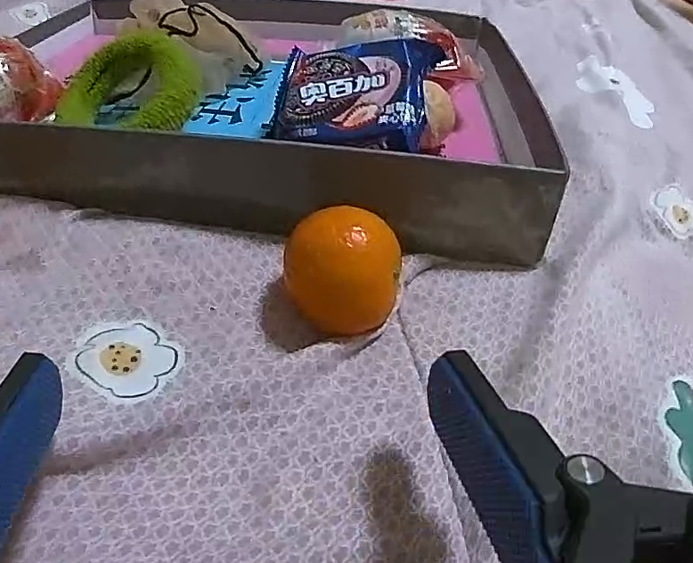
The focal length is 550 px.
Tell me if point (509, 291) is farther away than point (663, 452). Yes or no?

yes

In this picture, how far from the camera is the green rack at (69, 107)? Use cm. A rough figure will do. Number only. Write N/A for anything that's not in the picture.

N/A

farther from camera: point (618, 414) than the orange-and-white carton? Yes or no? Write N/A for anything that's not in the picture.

N/A

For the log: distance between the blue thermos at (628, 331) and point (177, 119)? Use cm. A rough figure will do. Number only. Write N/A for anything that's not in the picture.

N/A

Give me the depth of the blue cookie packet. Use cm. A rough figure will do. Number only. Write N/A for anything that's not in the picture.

20

